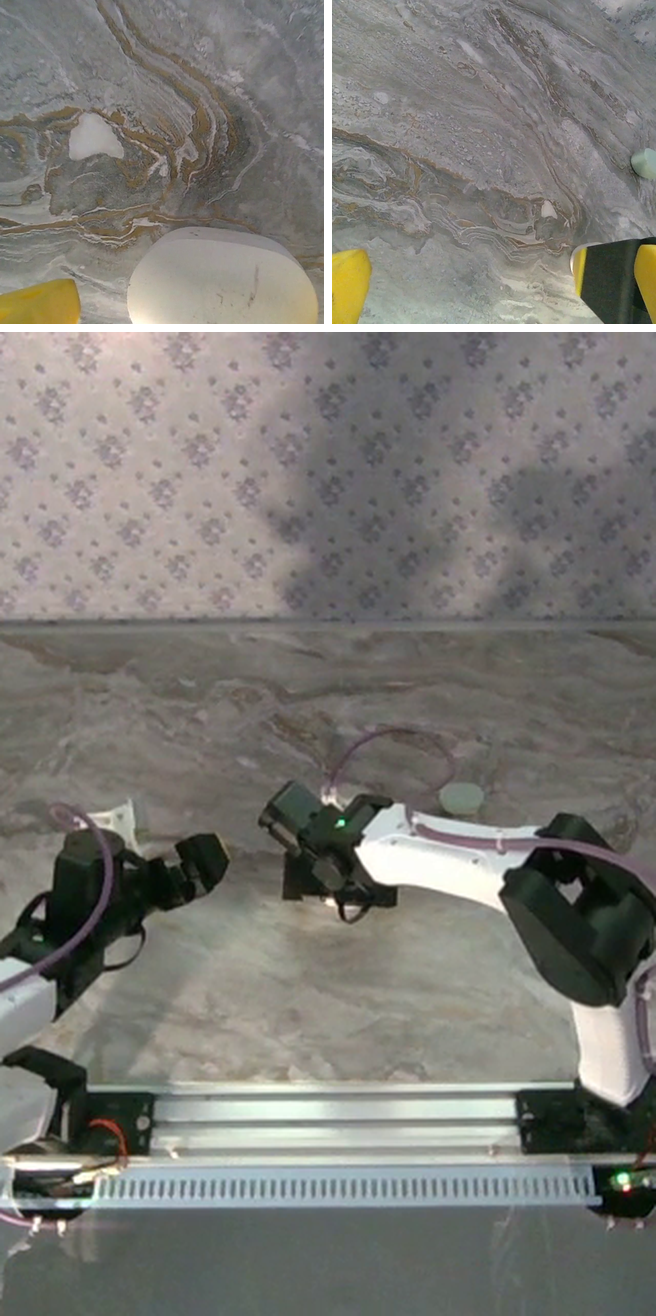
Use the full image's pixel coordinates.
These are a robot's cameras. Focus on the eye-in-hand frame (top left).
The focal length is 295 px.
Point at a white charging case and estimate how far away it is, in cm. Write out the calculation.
Location: (223, 301)
Edges: (127, 293), (315, 293)
Size in pixels = 315 − 127 = 188 px
Real size ≈ 6.0 cm
Distance from the camera = focal length × real size / size in pixels = 295 × 6.0 / 188 = 9.4 cm
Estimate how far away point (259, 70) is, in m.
0.105
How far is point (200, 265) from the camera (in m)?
0.089
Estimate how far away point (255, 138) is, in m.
0.108
